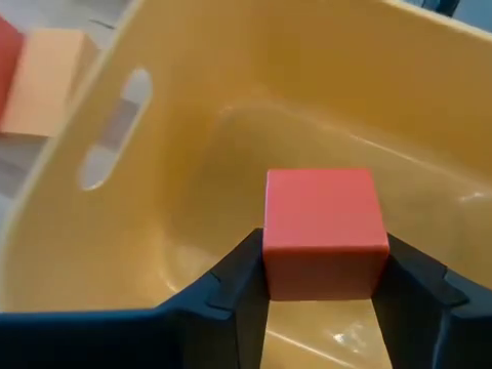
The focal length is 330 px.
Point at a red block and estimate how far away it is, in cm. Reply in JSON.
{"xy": [326, 244], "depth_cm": 8.0}
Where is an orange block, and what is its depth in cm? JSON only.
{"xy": [59, 51], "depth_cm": 17.5}
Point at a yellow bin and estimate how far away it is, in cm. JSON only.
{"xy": [302, 83], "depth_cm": 16.5}
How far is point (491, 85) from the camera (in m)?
0.128
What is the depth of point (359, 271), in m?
0.086
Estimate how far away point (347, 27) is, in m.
0.128
